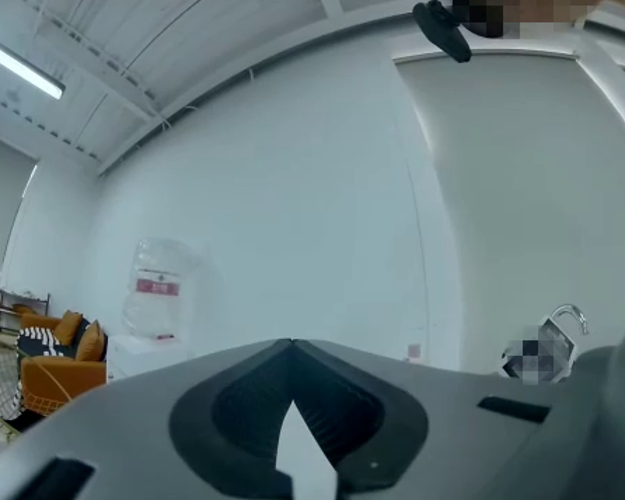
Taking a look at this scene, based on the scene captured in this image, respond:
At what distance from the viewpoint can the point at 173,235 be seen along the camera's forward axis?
44.96 inches

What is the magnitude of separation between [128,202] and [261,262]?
185.0 centimetres

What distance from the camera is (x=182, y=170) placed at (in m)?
1.318

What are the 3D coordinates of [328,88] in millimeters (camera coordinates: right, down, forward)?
(103, -904, 997)

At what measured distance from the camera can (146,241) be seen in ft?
2.768

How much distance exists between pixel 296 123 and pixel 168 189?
1056 millimetres

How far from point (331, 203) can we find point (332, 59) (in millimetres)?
1092

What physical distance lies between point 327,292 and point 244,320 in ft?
1.190

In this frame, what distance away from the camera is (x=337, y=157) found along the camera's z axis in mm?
856

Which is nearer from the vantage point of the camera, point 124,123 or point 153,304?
point 153,304

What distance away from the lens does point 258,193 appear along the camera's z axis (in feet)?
3.154

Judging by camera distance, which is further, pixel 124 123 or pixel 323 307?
pixel 124 123

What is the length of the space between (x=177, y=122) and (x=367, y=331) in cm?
242.1

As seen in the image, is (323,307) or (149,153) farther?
(149,153)

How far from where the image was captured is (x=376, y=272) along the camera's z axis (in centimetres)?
68.2

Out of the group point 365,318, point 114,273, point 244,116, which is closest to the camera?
point 365,318

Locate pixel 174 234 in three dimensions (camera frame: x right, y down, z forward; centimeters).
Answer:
(-84.4, -8.6, 113.8)

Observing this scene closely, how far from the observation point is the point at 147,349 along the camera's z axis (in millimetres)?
699

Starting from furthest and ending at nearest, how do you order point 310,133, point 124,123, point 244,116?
point 124,123 → point 244,116 → point 310,133

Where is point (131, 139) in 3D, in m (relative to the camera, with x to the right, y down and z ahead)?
(-2.124, -1.283, 1.774)

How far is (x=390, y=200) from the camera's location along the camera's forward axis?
725 mm

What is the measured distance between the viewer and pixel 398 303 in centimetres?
63.2

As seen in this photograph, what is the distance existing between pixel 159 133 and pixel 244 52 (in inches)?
55.01
